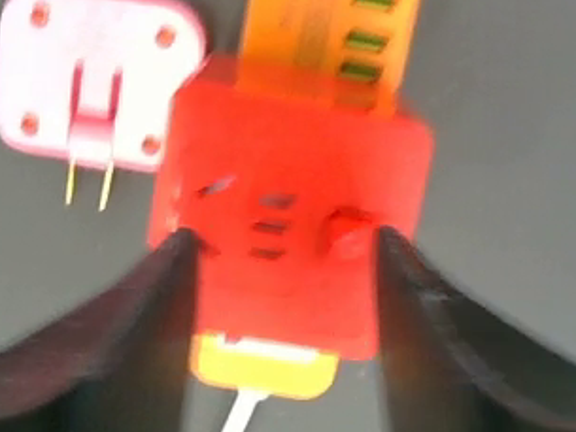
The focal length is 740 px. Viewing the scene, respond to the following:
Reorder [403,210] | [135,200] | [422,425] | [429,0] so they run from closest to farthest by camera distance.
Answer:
[422,425], [403,210], [429,0], [135,200]

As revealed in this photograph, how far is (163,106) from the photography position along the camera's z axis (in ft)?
0.78

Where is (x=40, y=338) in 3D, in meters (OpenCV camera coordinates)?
(-0.030, 0.015, 0.092)

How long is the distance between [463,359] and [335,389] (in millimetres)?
212

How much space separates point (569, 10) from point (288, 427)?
0.611 ft

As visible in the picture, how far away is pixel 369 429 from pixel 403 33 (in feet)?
0.52

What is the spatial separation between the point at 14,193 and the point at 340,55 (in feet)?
0.42

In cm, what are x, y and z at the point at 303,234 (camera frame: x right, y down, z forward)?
(0.4, 0.4, 17.0)

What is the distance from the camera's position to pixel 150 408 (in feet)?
0.33

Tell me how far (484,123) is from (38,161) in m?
0.16

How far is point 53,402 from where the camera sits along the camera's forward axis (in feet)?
0.23

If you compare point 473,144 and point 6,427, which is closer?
point 6,427

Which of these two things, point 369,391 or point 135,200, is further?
point 369,391

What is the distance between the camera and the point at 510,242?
271 mm

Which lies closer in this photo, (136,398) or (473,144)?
(136,398)

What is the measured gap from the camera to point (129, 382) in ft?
0.29

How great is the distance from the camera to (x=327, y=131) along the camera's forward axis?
0.533 feet

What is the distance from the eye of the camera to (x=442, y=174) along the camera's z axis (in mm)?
262

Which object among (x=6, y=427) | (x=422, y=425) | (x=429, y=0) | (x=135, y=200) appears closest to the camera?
(x=6, y=427)

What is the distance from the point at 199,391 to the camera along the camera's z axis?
0.951ft

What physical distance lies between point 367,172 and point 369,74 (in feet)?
0.21

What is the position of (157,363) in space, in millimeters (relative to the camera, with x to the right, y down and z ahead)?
(-18, 20, 105)

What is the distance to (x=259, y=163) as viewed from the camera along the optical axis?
0.541 ft
